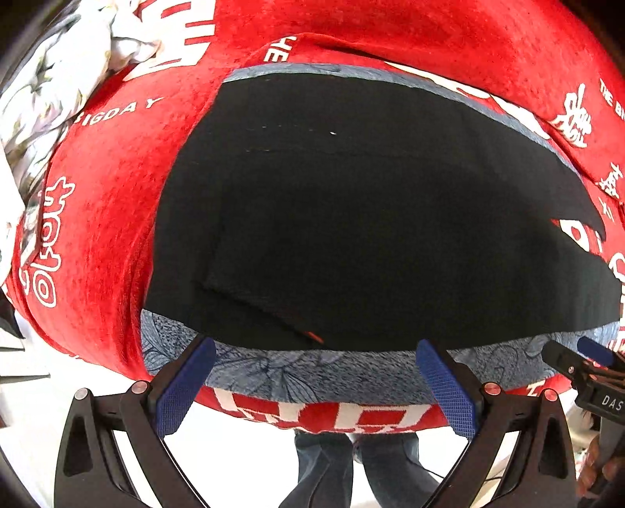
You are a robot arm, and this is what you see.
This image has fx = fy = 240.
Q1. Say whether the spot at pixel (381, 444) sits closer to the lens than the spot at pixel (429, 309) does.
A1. no

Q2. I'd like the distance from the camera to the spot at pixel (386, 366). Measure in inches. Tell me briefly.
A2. Roughly 5.5 inches.

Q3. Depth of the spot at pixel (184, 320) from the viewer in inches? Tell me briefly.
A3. 5.6 inches from the camera.

